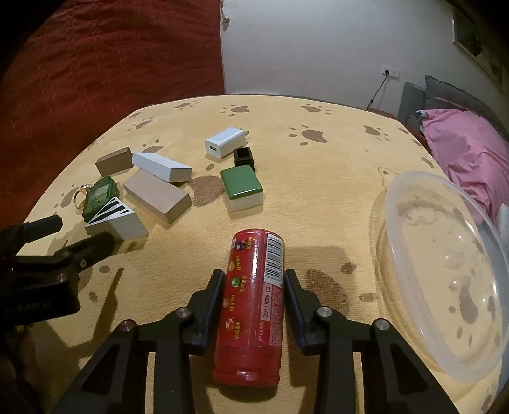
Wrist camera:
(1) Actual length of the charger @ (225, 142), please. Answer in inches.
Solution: 2.1 inches
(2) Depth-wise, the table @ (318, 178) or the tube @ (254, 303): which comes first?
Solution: The tube
